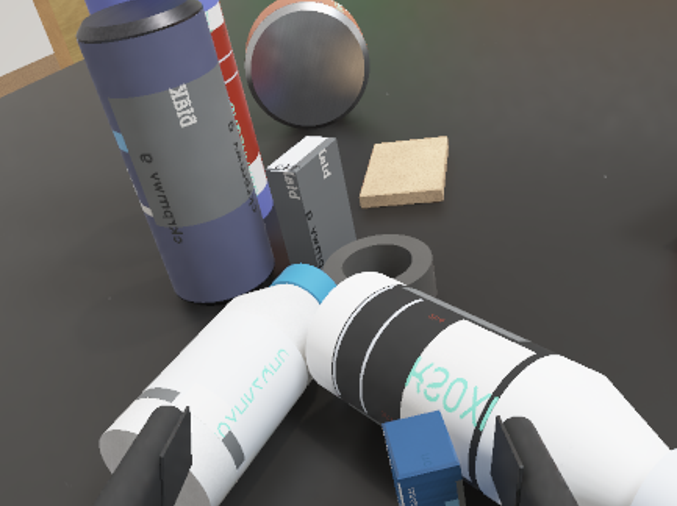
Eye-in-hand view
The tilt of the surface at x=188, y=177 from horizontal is 90°.
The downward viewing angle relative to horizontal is 30°.
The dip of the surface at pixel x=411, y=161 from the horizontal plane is 0°.
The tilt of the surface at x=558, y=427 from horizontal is 34°.
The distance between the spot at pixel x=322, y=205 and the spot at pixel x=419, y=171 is 4 inches.
